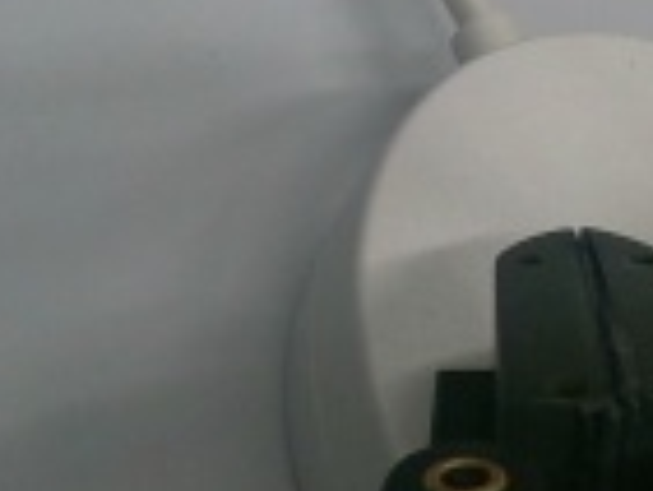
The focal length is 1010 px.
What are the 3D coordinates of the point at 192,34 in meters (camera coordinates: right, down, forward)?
(-0.020, -0.032, 0.158)

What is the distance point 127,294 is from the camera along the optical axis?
0.136m

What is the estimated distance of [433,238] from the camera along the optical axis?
0.383ft

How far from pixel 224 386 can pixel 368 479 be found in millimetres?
33

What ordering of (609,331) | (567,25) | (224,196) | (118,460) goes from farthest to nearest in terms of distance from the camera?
(567,25) > (224,196) > (118,460) > (609,331)

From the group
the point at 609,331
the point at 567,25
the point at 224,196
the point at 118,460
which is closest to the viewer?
the point at 609,331

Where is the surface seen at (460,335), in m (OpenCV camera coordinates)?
(0.015, 0.010, 0.111)

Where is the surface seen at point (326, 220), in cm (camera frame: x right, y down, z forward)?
(0.0, -0.4, 15.0)

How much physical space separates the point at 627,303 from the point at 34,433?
73 millimetres

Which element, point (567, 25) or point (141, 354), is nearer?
point (141, 354)

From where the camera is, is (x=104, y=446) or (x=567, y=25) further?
(x=567, y=25)

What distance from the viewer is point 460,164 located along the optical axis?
123 mm

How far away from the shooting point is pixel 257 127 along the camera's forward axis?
0.154 metres

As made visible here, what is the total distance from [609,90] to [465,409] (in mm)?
68

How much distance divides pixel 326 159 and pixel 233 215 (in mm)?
18

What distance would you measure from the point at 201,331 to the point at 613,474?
0.074 m

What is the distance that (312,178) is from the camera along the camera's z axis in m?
0.152

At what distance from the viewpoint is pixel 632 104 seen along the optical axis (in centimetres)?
13.7

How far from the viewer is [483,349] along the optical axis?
10.7 cm

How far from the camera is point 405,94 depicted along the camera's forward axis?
0.166 m

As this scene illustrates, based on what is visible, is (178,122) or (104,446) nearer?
(104,446)

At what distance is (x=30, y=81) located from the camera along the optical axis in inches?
5.76

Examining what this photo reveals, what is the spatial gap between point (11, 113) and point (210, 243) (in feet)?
0.103
